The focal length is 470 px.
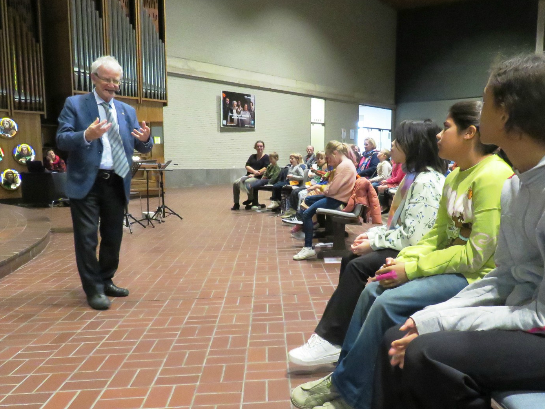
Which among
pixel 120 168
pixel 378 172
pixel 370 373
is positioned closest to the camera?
pixel 370 373

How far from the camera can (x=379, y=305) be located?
68.9 inches

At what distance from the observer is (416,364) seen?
1.25m

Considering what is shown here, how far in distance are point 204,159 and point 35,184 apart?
5.53 m

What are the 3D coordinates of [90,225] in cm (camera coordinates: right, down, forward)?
(-132, 16, 357)

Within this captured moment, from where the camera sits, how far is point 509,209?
4.55 ft

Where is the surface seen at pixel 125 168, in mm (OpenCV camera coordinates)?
(-1101, -268, 3669)

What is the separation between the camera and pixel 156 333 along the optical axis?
3065 millimetres

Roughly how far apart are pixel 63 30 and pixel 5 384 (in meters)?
9.28

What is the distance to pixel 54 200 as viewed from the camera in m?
9.13

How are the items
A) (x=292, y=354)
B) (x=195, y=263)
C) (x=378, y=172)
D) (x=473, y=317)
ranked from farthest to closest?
(x=378, y=172), (x=195, y=263), (x=292, y=354), (x=473, y=317)

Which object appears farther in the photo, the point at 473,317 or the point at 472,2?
the point at 472,2

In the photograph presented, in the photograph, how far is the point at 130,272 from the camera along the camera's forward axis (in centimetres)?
460

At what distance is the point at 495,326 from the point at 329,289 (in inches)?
108

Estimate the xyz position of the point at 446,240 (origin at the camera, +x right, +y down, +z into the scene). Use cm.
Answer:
(76, 16, 203)

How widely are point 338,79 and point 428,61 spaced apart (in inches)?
173

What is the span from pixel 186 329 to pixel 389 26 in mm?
19807

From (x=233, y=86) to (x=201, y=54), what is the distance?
142 centimetres

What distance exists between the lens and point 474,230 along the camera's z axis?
1736 millimetres

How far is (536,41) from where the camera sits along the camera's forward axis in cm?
1654

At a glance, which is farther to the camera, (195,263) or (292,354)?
(195,263)

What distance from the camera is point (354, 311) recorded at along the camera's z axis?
2035mm

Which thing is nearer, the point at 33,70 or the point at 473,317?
the point at 473,317
